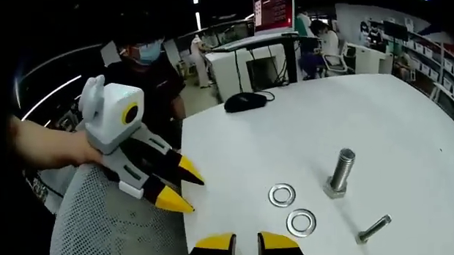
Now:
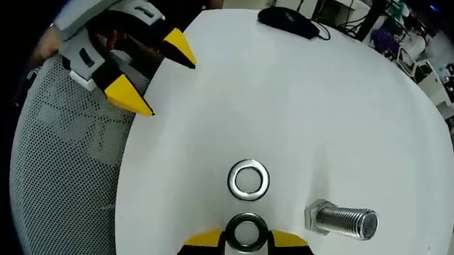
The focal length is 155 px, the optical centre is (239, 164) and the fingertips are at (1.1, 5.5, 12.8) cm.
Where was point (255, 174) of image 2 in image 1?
[284, 190]
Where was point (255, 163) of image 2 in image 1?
[281, 185]
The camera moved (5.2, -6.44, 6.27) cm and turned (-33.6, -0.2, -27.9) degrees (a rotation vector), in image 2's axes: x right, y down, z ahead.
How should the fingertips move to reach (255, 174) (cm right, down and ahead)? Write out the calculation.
Match in image 1: (284, 190)
Lens distortion: small
Without the rotation = (284, 190) rotated by (33.6, 0.2, 27.9) degrees = (291, 119)
Disparity in y = 119 - 174 = -55 px
Pixels from centre = 119 - 164 = -45 px
Depth = (focal length * move down - pixels from centre * move ahead) / disparity = (155 * (-6.44) - (-45) * 6.27) / (-55) = (-998.2 - (-282.15)) / (-55) = -716.05 / (-55) = 13.0 cm
Right of the camera = (x - centre x) * depth / focal length = (255 - 239) * 13.0 / 155 = 1.3 cm
Down from the camera = (y - centre y) * depth / focal length = (174 - 164) * 13.0 / 155 = 0.8 cm
From the fingertips = (right, down, depth) - fingertips = (1.3, 0.8, 13.0) - (1.1, 5.5, 12.8) = (0.2, -4.7, 0.2) cm
Between the fingers? no
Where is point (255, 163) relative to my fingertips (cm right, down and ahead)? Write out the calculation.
Match in image 1: (281, 185)
Lens distortion: small
Without the rotation = (281, 185) rotated by (33.6, 0.2, 27.9) degrees = (292, 113)
Disparity in y = 113 - 163 = -50 px
Pixels from centre = 113 - 164 = -51 px
Depth = (focal length * move down - pixels from centre * move ahead) / disparity = (155 * (-6.44) - (-51) * 6.27) / (-50) = (-998.2 - (-319.77)) / (-50) = -678.43 / (-50) = 13.6 cm
Right of the camera = (x - centre x) * depth / focal length = (255 - 239) * 13.6 / 155 = 1.4 cm
Down from the camera = (y - centre y) * depth / focal length = (163 - 164) * 13.6 / 155 = -0.1 cm
From the fingertips = (right, down, depth) - fingertips = (1.4, -0.1, 13.6) - (1.1, 5.5, 12.8) = (0.3, -5.6, 0.8) cm
Between the fingers? no
